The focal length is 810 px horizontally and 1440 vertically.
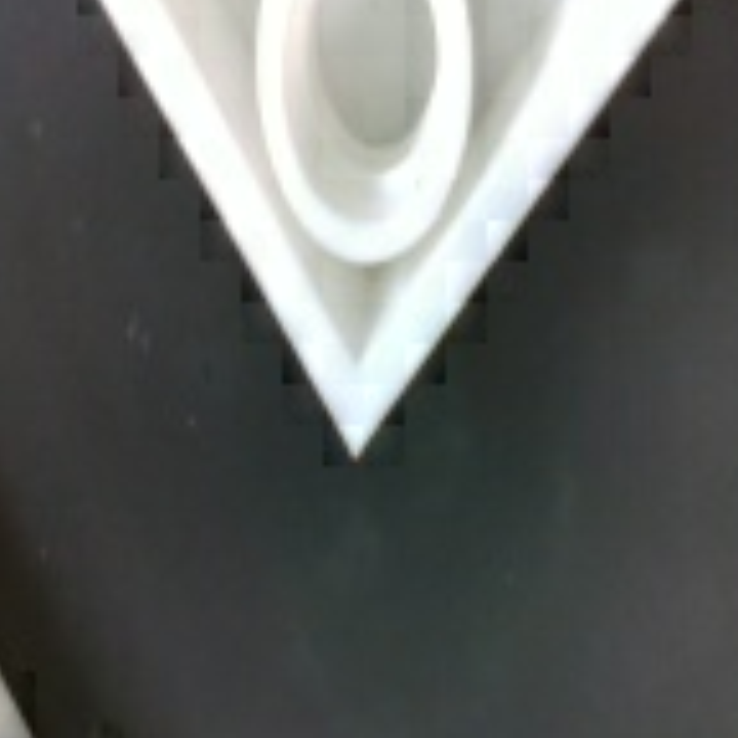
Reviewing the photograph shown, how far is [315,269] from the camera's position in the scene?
135 mm

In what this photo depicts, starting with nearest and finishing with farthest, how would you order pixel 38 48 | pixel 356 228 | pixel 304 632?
pixel 356 228, pixel 38 48, pixel 304 632

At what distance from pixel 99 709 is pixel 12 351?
4.9 centimetres

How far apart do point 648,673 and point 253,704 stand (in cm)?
8.7

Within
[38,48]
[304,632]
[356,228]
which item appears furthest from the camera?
[304,632]

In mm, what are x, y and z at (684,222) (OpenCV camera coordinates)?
(61, -16, 153)

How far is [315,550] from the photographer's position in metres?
0.17

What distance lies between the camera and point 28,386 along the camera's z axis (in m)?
0.17

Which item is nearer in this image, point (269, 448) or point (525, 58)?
point (525, 58)

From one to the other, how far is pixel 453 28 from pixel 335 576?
0.08 meters

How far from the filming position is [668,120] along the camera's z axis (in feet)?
0.49

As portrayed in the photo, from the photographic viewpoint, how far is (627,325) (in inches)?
6.21

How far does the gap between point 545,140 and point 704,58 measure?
42 millimetres

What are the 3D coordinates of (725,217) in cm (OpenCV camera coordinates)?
(6.8, -1.6, 15.2)

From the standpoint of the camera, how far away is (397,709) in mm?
180

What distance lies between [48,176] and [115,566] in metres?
0.05

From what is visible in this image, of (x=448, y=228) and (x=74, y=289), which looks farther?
(x=74, y=289)

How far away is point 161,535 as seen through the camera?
175 millimetres

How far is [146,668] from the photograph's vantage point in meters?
0.18

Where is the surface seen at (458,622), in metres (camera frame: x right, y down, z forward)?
(0.019, 0.031, 0.174)

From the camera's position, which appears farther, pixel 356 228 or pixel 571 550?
pixel 571 550

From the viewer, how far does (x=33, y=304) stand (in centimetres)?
16.8

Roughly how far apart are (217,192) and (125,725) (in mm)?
87
